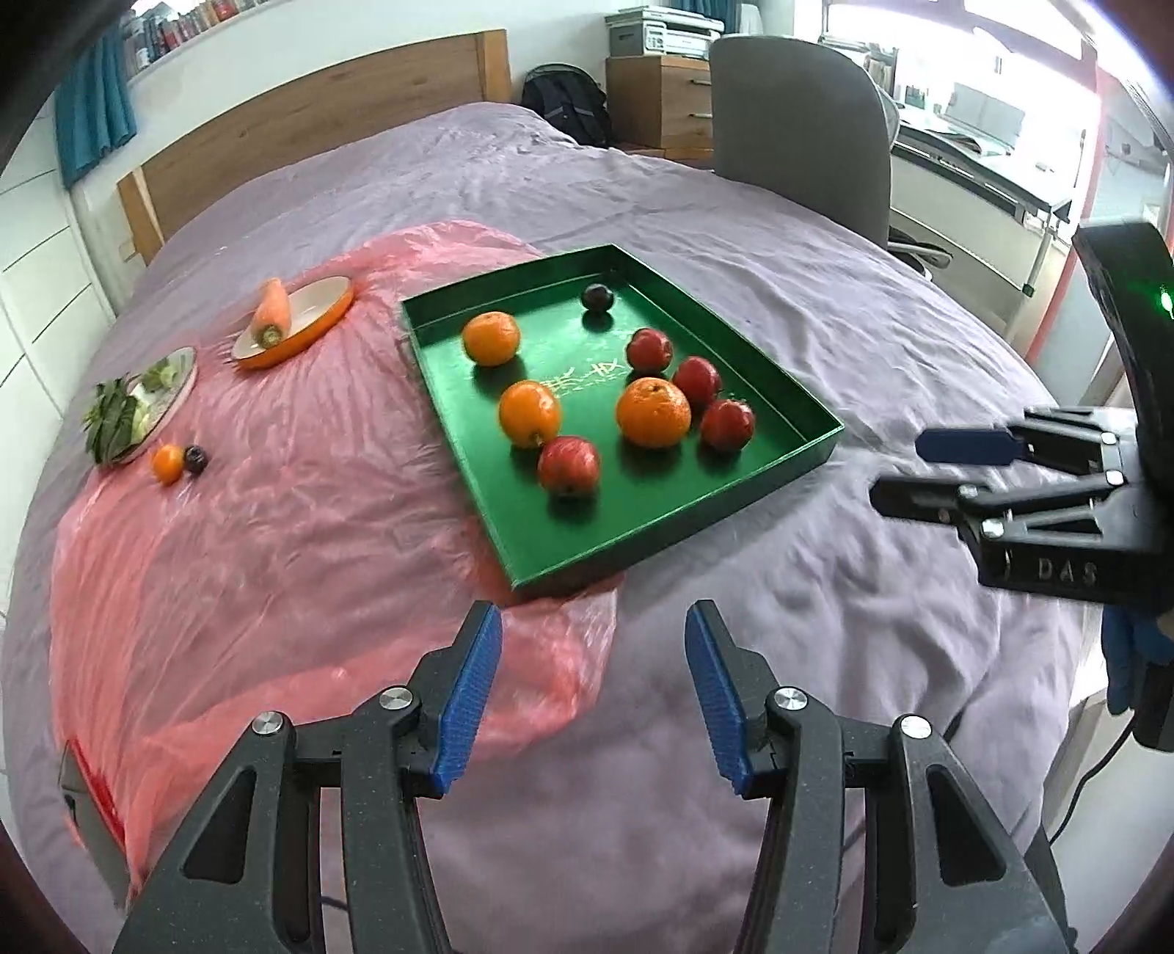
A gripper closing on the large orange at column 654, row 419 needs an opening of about 0.044 meters.
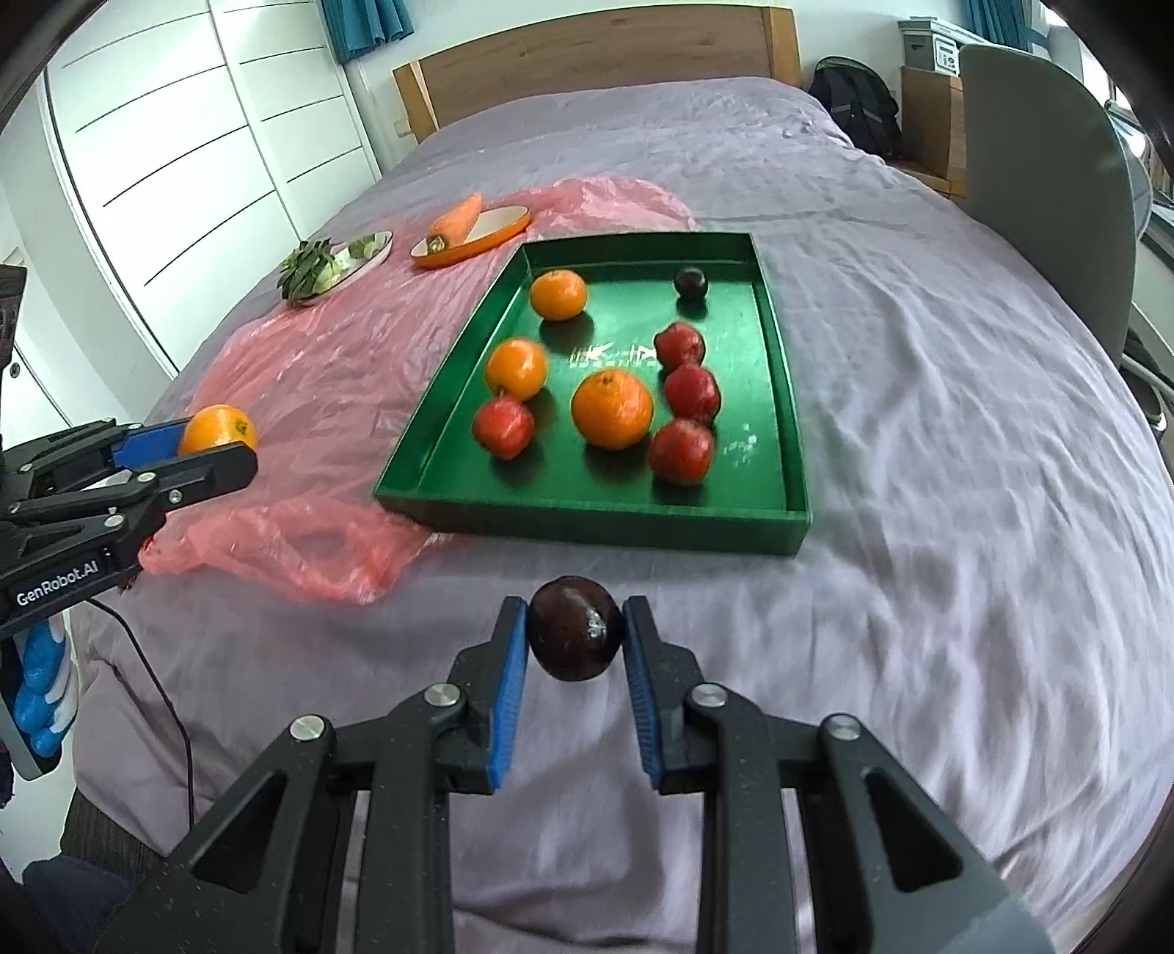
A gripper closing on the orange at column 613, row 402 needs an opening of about 0.044 meters.
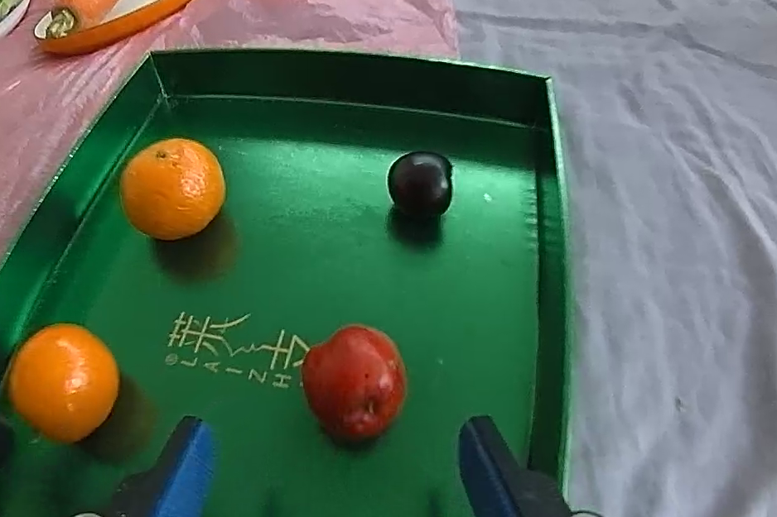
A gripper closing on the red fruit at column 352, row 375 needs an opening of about 0.032 meters.
